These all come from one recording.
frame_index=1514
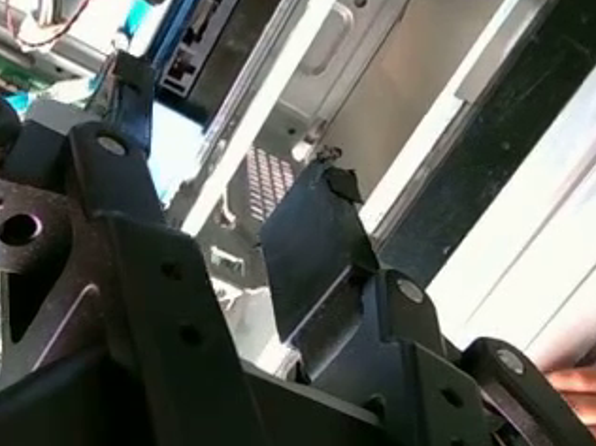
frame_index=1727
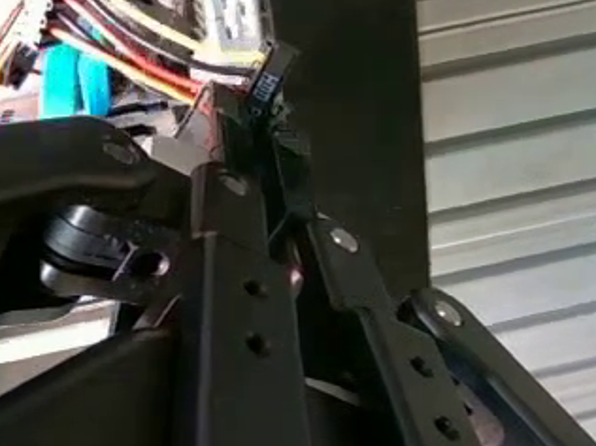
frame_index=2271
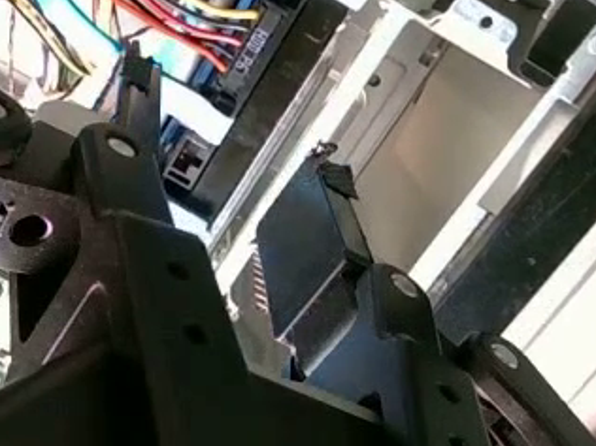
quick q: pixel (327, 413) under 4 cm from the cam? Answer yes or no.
no
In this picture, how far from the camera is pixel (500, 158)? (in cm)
around 18.8 cm
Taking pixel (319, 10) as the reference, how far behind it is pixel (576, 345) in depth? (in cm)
around 22.7 cm
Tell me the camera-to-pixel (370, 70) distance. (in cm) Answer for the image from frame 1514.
around 35.8 cm
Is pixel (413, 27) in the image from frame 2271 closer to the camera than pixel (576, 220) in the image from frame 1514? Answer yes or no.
yes
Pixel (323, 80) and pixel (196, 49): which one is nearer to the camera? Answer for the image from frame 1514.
pixel (196, 49)
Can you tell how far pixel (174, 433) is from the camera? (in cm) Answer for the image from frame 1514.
around 6.6 cm
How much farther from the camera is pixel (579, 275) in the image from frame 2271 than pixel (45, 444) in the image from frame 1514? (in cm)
33.2 cm
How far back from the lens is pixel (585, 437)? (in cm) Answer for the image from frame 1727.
around 11.2 cm
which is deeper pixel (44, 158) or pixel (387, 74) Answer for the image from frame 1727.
pixel (387, 74)
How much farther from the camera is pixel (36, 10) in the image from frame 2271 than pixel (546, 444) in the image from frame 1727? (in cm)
13.7 cm
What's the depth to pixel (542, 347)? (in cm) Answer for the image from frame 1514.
around 44.8 cm
